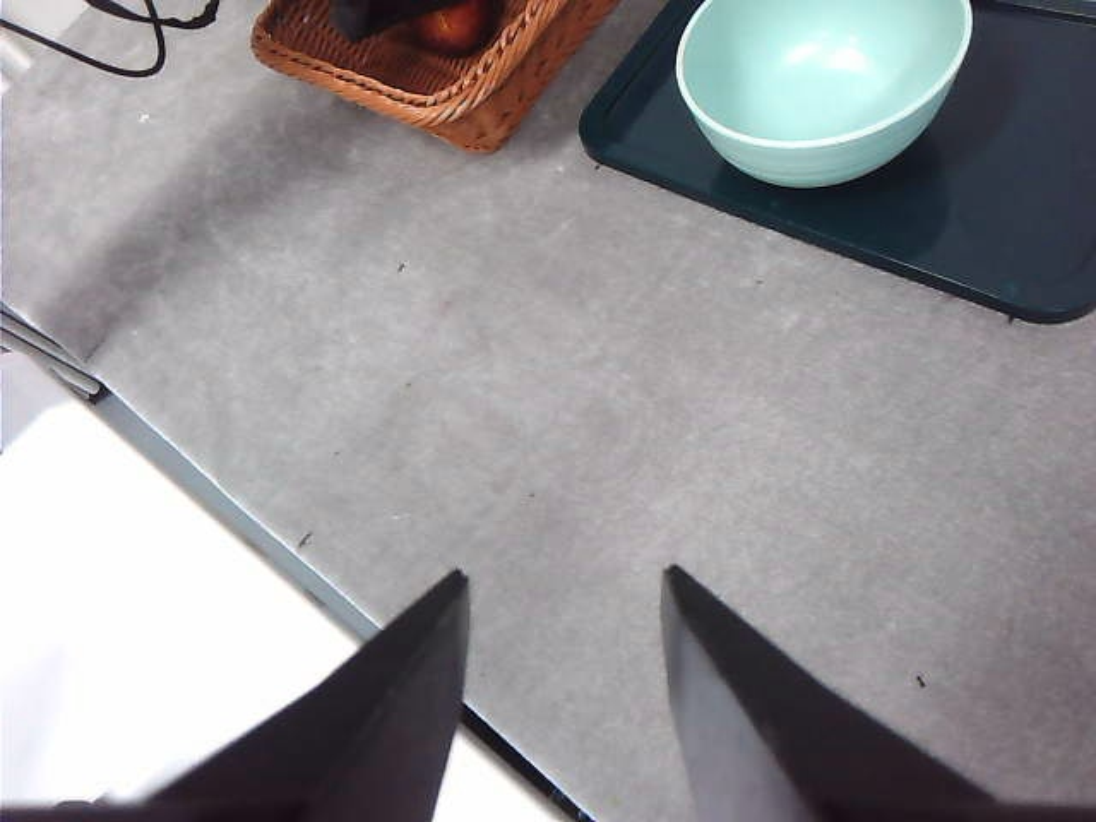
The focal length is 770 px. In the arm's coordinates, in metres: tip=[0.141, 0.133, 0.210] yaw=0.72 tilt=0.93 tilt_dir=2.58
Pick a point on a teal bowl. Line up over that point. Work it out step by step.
Teal bowl: pixel (809, 93)
Spot straight below the gripper: (746, 732)
Offset right in the picture ~ 0.065 m
Offset up in the picture ~ 0.291 m
Picture right, in the arm's axes = (cos(yaw), sin(yaw)) = (cos(0.72), sin(0.72)) = (0.752, 0.659)
Picture up, in the arm's axes = (-sin(yaw), cos(yaw)) = (-0.659, 0.752)
Move = offset right * picture right + offset up * picture up = 0.065 * (0.752, 0.659) + 0.291 * (-0.659, 0.752) = (-0.143, 0.262) m
Goal = tip + move = (0.141, 0.133) + (-0.143, 0.262) = (-0.002, 0.395) m
Distance to move = sqrt((-0.143)**2 + 0.262**2) = 0.298 m
Lined up to begin with (within 0.02 m)? 0.298 >= 0.02, so no
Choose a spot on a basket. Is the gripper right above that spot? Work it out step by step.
Basket: pixel (470, 101)
Spot straight below the gripper: (746, 732)
Offset right in the picture ~ -0.092 m
Offset up in the picture ~ 0.284 m
Picture right, in the arm's axes = (cos(yaw), sin(yaw)) = (cos(0.72), sin(0.72)) = (0.752, 0.659)
Picture up, in the arm's axes = (-sin(yaw), cos(yaw)) = (-0.659, 0.752)
Move = offset right * picture right + offset up * picture up = -0.092 * (0.752, 0.659) + 0.284 * (-0.659, 0.752) = (-0.256, 0.153) m
Goal = tip + move = (0.141, 0.133) + (-0.256, 0.153) = (-0.115, 0.286) m
Distance to move = sqrt((-0.256)**2 + 0.153**2) = 0.298 m
Lined up (within 0.02 m)? 0.298 >= 0.02, so no
